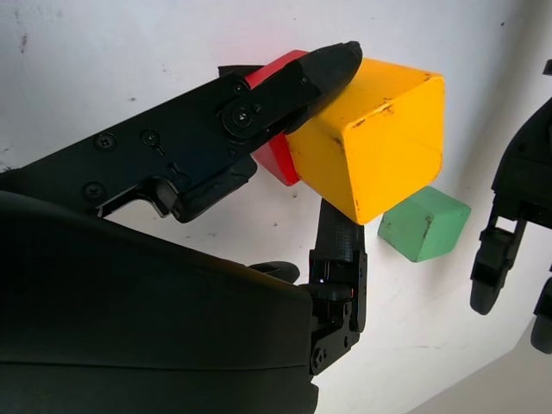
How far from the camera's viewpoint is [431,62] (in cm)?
24.7

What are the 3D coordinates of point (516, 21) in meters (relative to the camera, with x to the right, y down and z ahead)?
(0.188, -0.151, 0.271)

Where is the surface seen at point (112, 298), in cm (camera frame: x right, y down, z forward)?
(-2.8, 1.5, 5.5)

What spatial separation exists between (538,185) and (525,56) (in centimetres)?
13.8

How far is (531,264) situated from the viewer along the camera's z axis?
53.4cm

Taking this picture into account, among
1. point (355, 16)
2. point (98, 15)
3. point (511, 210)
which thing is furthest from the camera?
point (511, 210)

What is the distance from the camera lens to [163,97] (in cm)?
17.0

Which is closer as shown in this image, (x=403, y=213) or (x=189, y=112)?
(x=189, y=112)

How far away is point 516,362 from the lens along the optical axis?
2.662ft

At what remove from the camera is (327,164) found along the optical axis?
0.443 ft

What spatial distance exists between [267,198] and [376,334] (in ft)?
0.831

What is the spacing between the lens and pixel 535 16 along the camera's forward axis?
27.8 cm

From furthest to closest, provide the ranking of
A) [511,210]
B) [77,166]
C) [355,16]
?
[511,210] > [355,16] > [77,166]

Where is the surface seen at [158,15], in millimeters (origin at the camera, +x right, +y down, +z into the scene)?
(-57, -88, 153)

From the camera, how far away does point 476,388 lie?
78.9 centimetres

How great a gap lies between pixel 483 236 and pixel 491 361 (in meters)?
0.563

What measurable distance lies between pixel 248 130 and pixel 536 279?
682 millimetres

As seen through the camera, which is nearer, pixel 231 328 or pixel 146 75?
pixel 231 328

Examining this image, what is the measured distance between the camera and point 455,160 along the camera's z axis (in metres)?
0.315

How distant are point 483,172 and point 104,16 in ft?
1.154

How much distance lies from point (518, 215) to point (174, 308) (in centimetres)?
27.3

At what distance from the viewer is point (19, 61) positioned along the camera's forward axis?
13.8 centimetres
